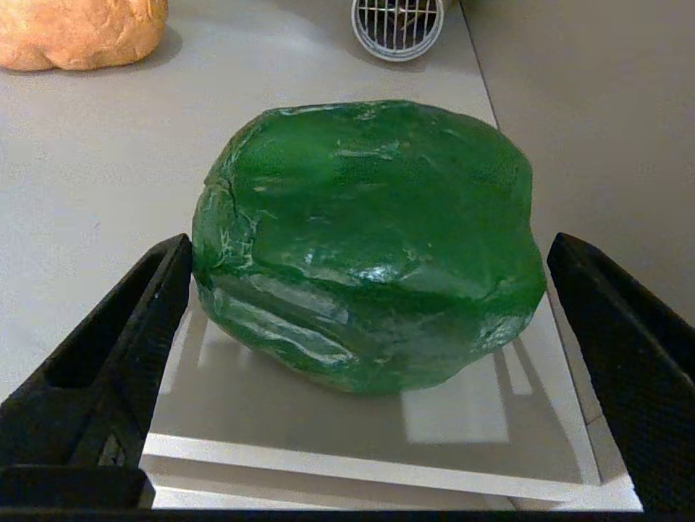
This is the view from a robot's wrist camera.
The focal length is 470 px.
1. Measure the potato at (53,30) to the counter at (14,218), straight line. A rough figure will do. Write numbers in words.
ten centimetres
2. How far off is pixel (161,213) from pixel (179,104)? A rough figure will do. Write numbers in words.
eight centimetres
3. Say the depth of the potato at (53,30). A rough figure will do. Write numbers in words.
twenty-three centimetres
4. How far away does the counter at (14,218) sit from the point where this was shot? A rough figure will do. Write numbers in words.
twenty centimetres
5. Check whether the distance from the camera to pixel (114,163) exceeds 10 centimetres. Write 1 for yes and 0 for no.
1
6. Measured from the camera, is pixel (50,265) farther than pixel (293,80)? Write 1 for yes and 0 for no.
0
